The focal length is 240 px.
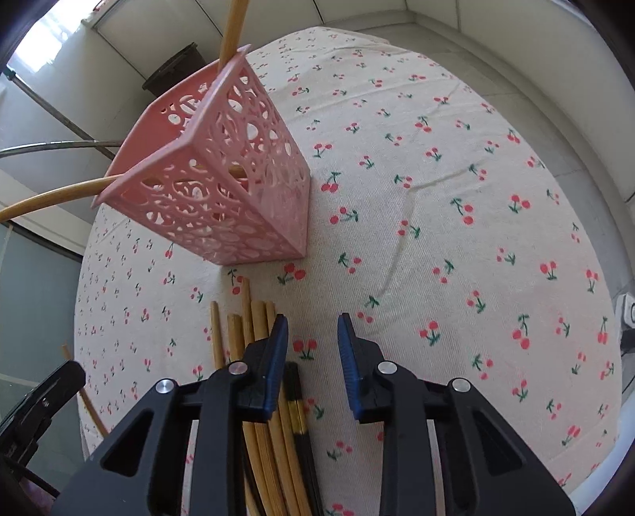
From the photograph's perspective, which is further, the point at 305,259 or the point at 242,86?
the point at 305,259

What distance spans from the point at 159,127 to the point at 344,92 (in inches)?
6.50

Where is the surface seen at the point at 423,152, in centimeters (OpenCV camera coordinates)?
(7.5, -7.5, 14.3)

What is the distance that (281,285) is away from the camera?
0.147 m

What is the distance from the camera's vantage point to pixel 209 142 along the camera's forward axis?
64mm

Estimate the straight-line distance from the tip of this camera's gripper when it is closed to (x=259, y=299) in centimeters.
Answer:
4.2

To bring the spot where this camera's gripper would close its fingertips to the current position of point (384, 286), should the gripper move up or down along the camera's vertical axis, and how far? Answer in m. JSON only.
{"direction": "up", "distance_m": 0.024}

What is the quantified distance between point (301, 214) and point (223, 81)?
0.293 ft

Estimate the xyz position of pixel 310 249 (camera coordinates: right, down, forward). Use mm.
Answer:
(-1, -8, 148)

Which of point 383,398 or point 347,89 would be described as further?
point 347,89

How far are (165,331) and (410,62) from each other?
355 mm

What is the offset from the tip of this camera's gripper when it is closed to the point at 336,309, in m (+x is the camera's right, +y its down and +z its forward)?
(0.011, -0.011, 0.003)

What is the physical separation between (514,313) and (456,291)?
39mm

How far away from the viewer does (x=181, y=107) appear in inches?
4.20

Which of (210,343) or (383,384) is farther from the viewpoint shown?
(210,343)

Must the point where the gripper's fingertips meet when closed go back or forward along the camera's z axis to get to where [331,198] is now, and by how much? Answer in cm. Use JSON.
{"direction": "forward", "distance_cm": 2.6}

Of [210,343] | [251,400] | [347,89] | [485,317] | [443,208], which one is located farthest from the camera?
[347,89]

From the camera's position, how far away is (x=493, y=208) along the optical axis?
0.116 metres

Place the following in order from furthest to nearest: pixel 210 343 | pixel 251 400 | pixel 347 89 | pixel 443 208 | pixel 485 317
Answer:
pixel 347 89 > pixel 210 343 > pixel 443 208 > pixel 485 317 > pixel 251 400

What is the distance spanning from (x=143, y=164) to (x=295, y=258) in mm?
102

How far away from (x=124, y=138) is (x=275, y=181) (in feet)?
2.939

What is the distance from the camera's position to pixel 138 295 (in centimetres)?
19.7

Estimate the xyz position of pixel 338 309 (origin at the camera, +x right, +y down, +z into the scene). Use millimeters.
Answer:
(14, 26, 131)

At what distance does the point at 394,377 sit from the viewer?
74 millimetres

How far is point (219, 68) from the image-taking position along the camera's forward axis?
0.081m

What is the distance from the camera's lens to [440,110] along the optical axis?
0.491 ft

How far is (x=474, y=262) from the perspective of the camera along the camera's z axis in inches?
4.45
